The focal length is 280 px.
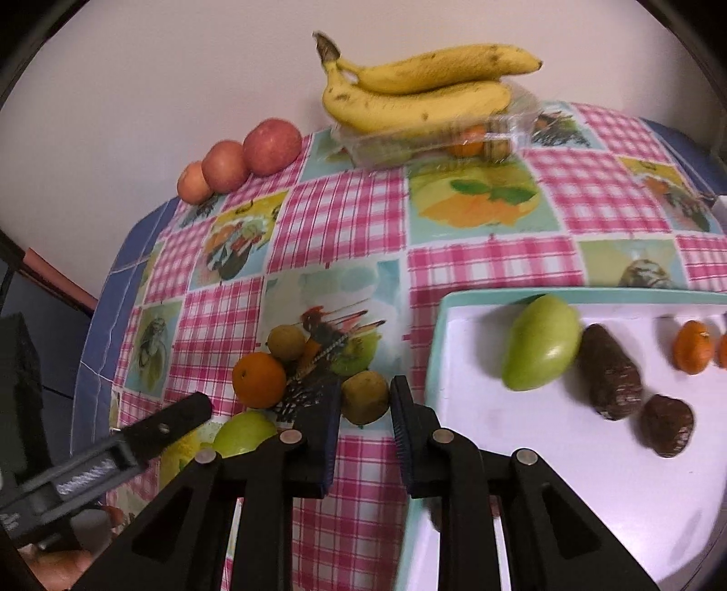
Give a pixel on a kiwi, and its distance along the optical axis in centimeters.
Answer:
(365, 397), 12.0 centimeters

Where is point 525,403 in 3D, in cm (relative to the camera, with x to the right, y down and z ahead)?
(9.0, 5.0, 13.0)

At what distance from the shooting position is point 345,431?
161mm

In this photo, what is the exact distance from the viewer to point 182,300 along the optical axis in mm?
273

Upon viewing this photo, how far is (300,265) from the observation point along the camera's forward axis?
223 mm

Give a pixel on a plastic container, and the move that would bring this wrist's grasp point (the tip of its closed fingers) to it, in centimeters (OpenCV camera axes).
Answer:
(435, 136), offset (5.8, -17.7, 5.5)

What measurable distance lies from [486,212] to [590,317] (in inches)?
4.15

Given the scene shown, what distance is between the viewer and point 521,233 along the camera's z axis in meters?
0.166

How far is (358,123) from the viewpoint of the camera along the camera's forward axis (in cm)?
18.8

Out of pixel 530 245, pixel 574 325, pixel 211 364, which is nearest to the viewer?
pixel 574 325

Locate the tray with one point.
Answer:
[545, 454]

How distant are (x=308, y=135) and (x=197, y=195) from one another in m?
0.190

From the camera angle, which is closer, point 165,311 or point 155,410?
point 155,410

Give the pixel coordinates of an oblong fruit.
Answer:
(610,371)

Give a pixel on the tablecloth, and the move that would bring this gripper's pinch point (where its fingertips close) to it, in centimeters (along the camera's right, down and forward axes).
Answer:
[345,218], offset (-1.6, -11.6, 9.8)

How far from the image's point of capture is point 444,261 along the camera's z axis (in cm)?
18.0

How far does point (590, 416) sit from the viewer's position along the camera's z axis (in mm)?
110

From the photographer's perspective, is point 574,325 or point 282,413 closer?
point 574,325

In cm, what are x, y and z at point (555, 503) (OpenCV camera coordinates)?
(5.1, 5.0, 4.6)

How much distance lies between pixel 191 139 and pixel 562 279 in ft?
1.776

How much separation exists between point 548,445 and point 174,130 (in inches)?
24.08

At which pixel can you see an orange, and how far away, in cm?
(258, 379), 16.4 cm

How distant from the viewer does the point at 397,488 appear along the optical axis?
137mm
